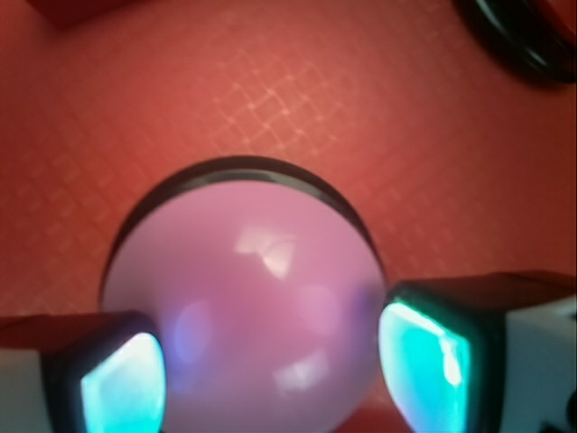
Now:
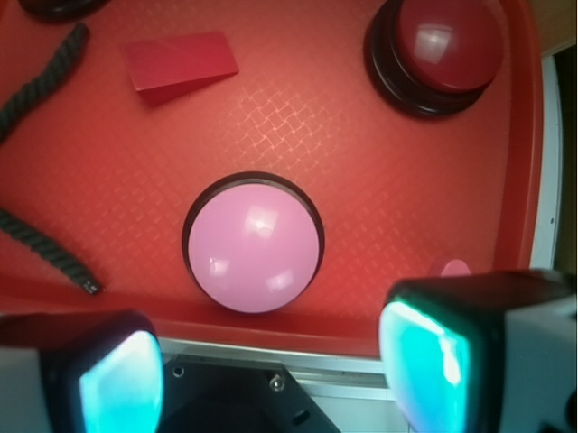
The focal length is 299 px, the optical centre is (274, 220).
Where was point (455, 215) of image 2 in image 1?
[565, 240]
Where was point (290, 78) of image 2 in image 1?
out of view
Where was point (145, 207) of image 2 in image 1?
[42, 220]
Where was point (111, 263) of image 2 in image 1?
out of view
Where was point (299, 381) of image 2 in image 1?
out of view
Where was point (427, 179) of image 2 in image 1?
[535, 183]
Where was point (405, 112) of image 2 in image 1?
[507, 69]
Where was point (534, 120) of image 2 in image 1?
out of view
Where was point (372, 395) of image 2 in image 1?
out of view
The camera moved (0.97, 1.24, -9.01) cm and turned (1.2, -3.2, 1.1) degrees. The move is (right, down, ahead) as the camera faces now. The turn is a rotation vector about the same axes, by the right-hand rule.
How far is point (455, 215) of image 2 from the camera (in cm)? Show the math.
Match in image 1: (565, 240)
Lens distortion: too large to triangulate
Depth ≈ 20.1 cm
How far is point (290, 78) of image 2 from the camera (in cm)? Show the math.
Match in image 1: out of view, so can't triangulate
Depth ≈ 19.0 cm
